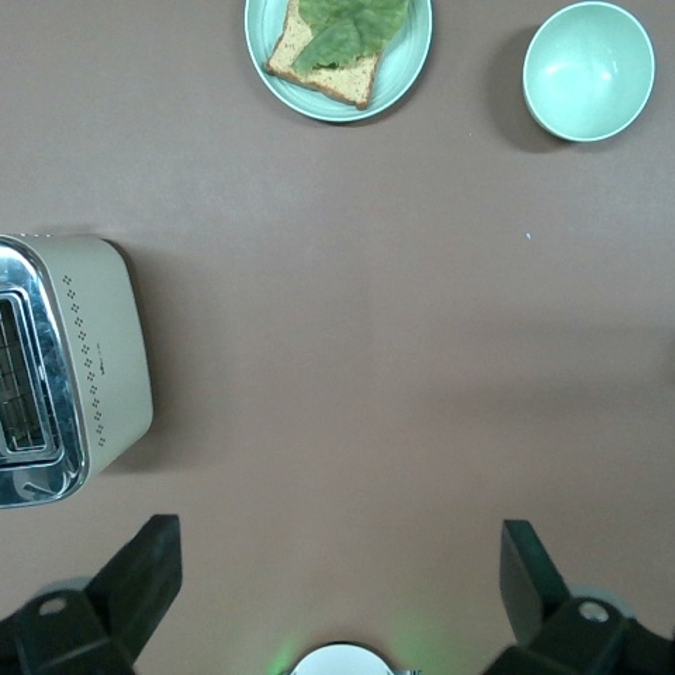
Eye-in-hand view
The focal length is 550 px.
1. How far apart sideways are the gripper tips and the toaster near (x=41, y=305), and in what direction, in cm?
28.2 centimetres left.
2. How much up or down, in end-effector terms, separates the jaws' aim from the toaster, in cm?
6.8 centimetres up.
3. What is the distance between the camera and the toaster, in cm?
47.3 centimetres.
